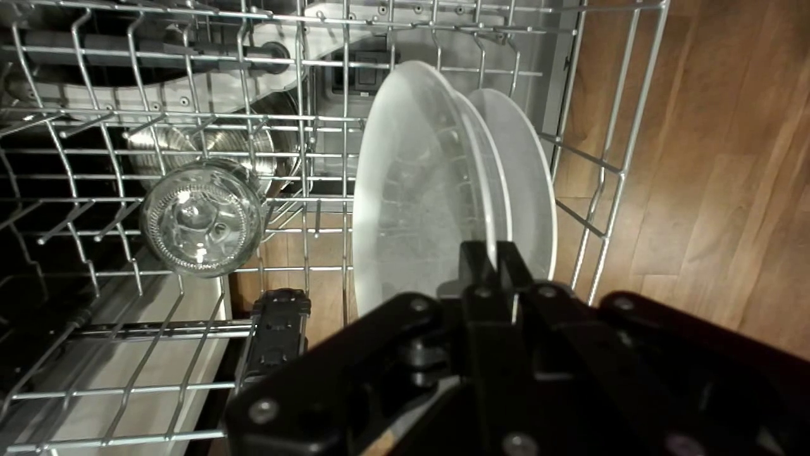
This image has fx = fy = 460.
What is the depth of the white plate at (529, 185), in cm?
34.3
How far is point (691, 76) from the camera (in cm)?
108.2
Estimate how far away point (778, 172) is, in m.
1.20
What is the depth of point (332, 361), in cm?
9.9
